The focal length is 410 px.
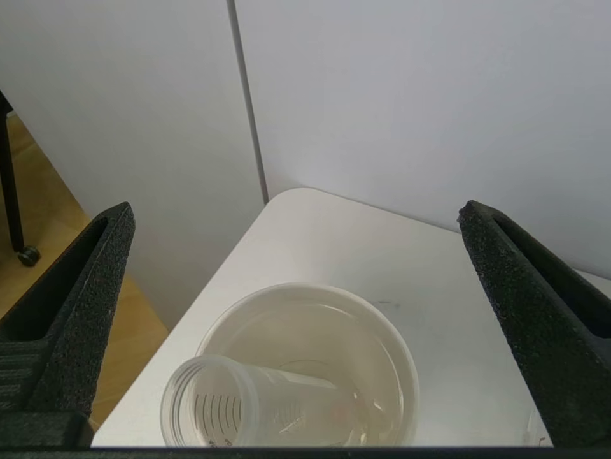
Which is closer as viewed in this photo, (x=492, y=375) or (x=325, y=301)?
(x=325, y=301)

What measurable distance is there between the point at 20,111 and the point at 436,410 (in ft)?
2.029

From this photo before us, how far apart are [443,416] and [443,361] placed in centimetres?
3.3

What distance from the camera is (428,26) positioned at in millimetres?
216

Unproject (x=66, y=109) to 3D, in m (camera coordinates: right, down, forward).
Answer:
(-0.289, -0.145, 0.467)

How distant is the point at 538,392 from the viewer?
0.300ft

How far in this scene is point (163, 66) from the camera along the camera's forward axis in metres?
0.329

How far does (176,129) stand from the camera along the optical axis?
1.278 ft

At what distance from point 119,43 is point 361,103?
21.8 centimetres

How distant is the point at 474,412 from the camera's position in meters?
0.238

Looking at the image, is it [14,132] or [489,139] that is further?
[14,132]

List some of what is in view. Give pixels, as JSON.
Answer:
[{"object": "empty clear tube", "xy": [250, 402]}]

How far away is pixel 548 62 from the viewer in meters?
0.205

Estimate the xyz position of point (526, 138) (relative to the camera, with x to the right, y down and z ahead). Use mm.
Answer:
(121, -50, 238)

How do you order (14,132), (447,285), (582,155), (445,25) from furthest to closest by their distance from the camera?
(14,132) > (447,285) > (582,155) > (445,25)

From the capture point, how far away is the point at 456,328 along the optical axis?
0.272 meters

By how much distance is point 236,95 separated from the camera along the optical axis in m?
0.315

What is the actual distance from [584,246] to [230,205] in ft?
1.021
